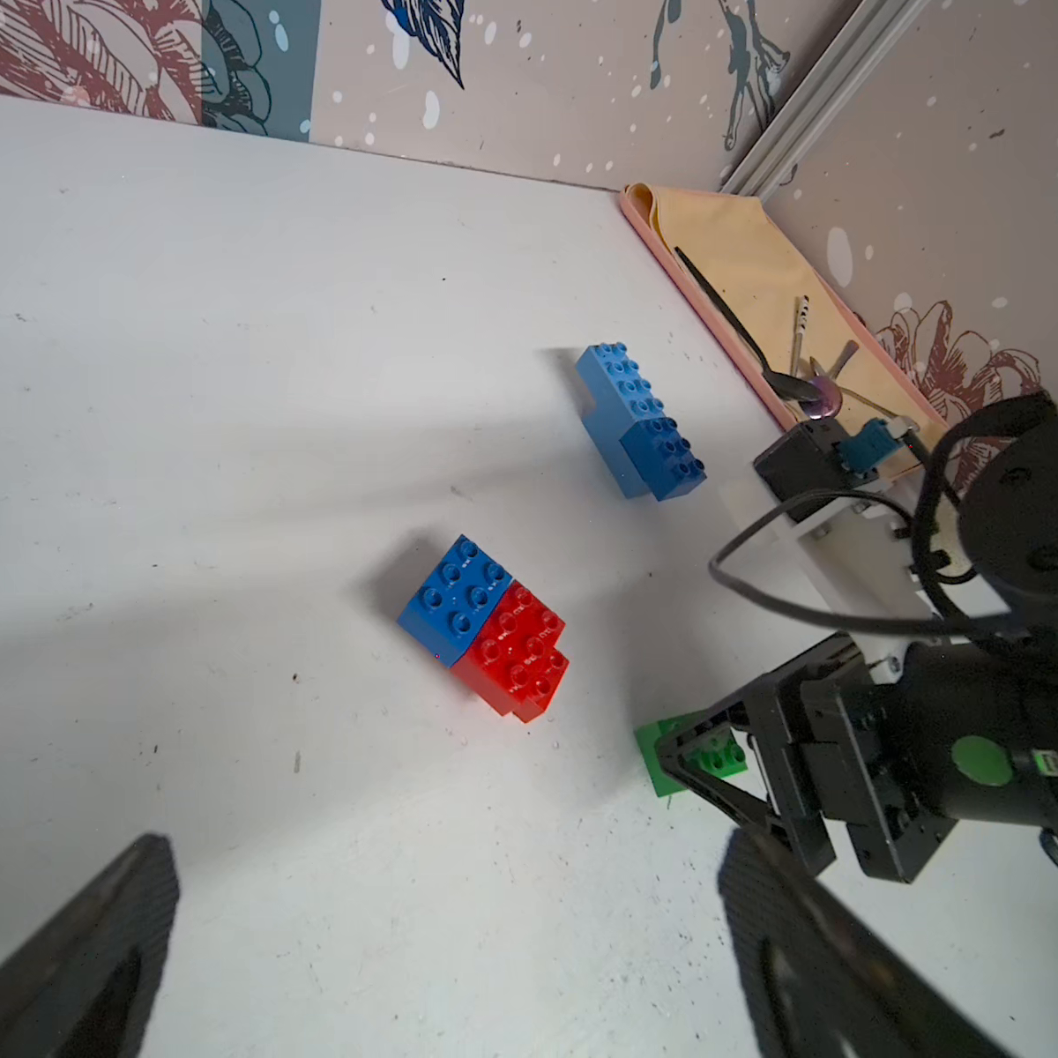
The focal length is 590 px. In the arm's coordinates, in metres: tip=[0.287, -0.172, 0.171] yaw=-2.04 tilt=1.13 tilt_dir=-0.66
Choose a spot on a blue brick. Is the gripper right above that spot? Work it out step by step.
Blue brick: pixel (450, 607)
Where the gripper would land: (277, 920)
Error right in the picture ≈ 0.053 m
Error up in the picture ≈ 0.111 m
Picture right, in the arm's axes = (cos(yaw), sin(yaw)) = (cos(-2.04), sin(-2.04)) = (-0.452, -0.892)
Picture up, in the arm's axes = (-sin(yaw), cos(yaw)) = (0.892, -0.452)
Move = error right × picture right + error up × picture up = 0.053 × (-0.452, -0.892) + 0.111 × (0.892, -0.452) = (0.075, -0.097) m
New position = tip + move = (0.287, -0.172) + (0.075, -0.097) = (0.362, -0.269) m
Length of the move = √(0.075² + (-0.097)²) = 0.123 m
Lined up (within 0.02 m)? 0.123 ≥ 0.02, so no
